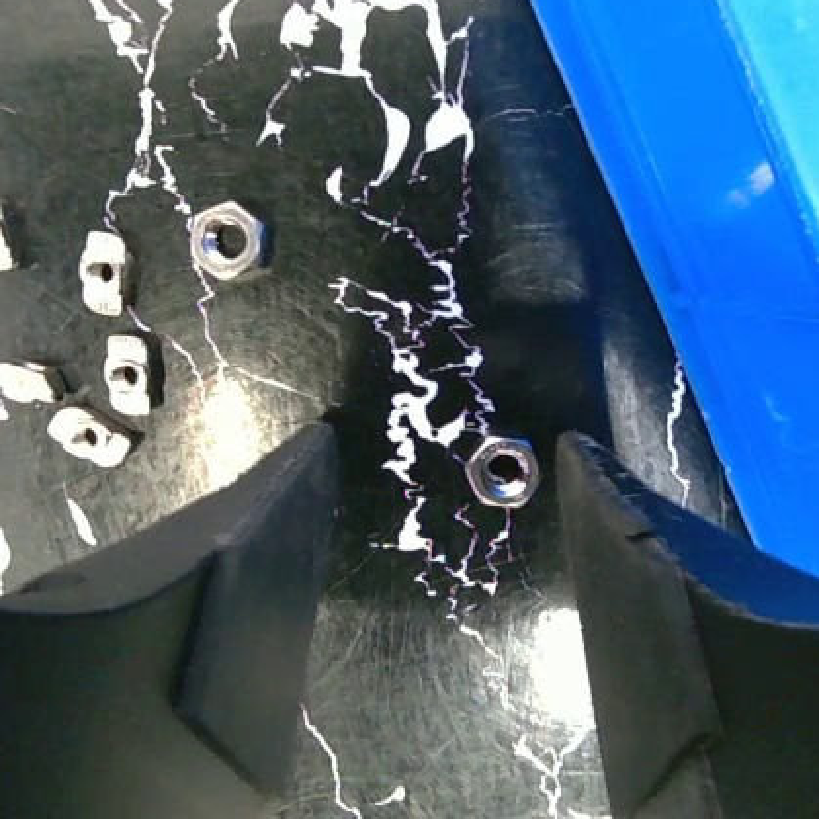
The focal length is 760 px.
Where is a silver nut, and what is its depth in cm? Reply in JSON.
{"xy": [503, 468], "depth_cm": 15.3}
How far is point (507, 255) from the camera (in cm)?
15.0
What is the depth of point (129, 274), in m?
0.15
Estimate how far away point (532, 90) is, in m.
0.15
